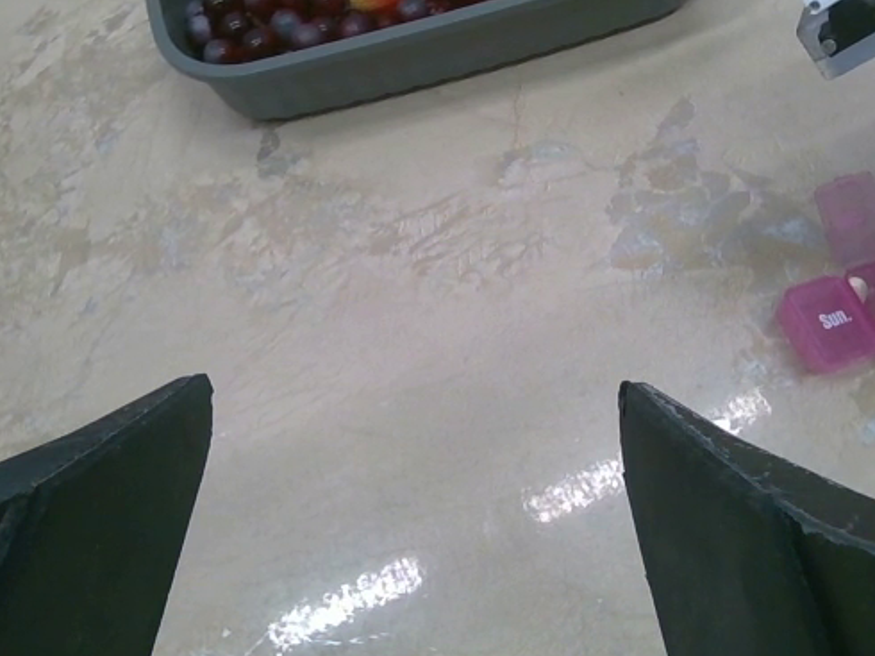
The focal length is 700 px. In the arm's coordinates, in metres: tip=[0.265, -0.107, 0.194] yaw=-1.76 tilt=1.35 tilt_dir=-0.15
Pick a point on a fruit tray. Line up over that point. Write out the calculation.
Fruit tray: at (533, 22)
Going straight down, the gripper lands at: (499, 531)
Gap right in the picture ≈ 0.034 m
Gap up in the picture ≈ 0.261 m
Picture right, in the arm's axes = (cos(yaw), sin(yaw)) = (cos(-1.76), sin(-1.76)) = (-0.188, -0.982)
Picture up, in the arm's axes = (-sin(yaw), cos(yaw)) = (0.982, -0.188)
Move = gap right × picture right + gap up × picture up = 0.034 × (-0.188, -0.982) + 0.261 × (0.982, -0.188) = (0.250, -0.082) m
Goal = tip + move = (0.265, -0.107) + (0.250, -0.082) = (0.515, -0.189) m
Length of the move = √(0.250² + (-0.082)²) = 0.263 m
Lined up already (within 0.02 m)? 0.263 ≥ 0.02, so no
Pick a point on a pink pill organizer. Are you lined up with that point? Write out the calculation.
Pink pill organizer: at (838, 329)
Going straight down, the gripper lands at: (499, 531)
Gap right in the picture ≈ 0.154 m
Gap up in the picture ≈ 0.074 m
Picture right, in the arm's axes = (cos(yaw), sin(yaw)) = (cos(-1.76), sin(-1.76)) = (-0.188, -0.982)
Picture up, in the arm's axes = (-sin(yaw), cos(yaw)) = (0.982, -0.188)
Move = gap right × picture right + gap up × picture up = 0.154 × (-0.188, -0.982) + 0.074 × (0.982, -0.188) = (0.044, -0.165) m
Goal = tip + move = (0.265, -0.107) + (0.044, -0.165) = (0.309, -0.272) m
Length of the move = √(0.044² + (-0.165)²) = 0.171 m
Lined up (within 0.02 m)? 0.171 ≥ 0.02, so no
